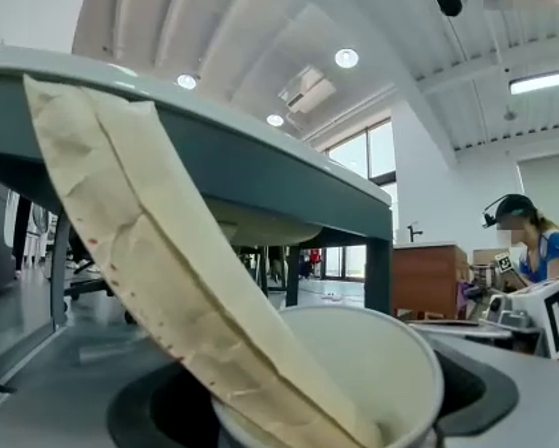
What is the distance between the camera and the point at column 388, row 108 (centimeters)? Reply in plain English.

From the viewpoint of this photo, the point at column 388, row 108 is 427.6 cm away.

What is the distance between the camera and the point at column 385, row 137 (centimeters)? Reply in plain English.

From the viewpoint of this photo, the point at column 385, row 137 is 458.8 cm away.

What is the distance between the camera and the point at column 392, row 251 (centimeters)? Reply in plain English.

From the viewpoint of this photo, the point at column 392, row 251 is 38.9 cm away.

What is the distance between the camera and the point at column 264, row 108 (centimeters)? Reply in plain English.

From the viewpoint of this photo, the point at column 264, row 108 is 644.0 cm away.

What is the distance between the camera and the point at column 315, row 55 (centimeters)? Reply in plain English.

From the viewpoint of this photo, the point at column 315, row 55 is 400.7 cm away.

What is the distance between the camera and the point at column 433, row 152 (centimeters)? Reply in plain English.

From the viewpoint of this photo, the point at column 433, row 152 is 316.2 cm away.

